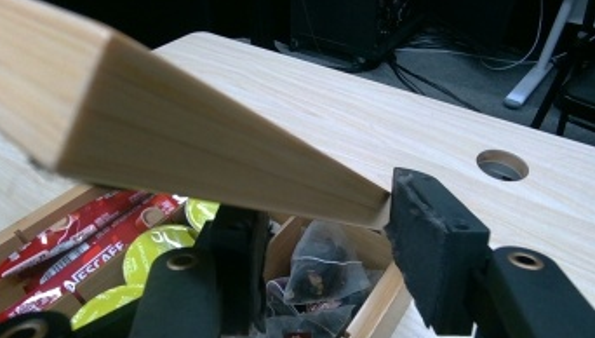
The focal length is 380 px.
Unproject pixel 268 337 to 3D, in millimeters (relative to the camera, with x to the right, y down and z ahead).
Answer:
(-16, 91, 204)

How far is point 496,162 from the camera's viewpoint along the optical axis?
40.5cm

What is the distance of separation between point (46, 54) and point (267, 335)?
19.5 cm

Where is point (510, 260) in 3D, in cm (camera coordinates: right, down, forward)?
(3.8, 1.6, 6.7)

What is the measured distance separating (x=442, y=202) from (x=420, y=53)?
2173 millimetres

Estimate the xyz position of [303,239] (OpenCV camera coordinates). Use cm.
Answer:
(0.4, 4.4, 23.5)

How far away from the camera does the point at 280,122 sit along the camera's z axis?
46.0 cm

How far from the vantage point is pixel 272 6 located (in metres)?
1.738

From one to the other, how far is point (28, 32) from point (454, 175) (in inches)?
15.44

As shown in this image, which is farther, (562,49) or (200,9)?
(562,49)

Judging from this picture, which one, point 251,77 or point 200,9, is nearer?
point 251,77

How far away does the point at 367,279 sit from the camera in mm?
229

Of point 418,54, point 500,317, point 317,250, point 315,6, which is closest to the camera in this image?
point 500,317

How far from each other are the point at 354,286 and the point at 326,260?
23mm

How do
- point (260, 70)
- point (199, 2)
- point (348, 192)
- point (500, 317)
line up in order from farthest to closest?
point (199, 2) > point (260, 70) > point (348, 192) > point (500, 317)

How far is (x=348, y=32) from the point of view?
5.744 feet

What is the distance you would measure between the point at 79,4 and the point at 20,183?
1046mm

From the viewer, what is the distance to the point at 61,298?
8.33 inches

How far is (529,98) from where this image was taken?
1.678 meters

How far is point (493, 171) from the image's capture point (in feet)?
1.292

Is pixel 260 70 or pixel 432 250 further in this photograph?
pixel 260 70

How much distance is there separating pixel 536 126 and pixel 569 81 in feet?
0.486

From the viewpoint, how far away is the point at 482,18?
166.0 centimetres
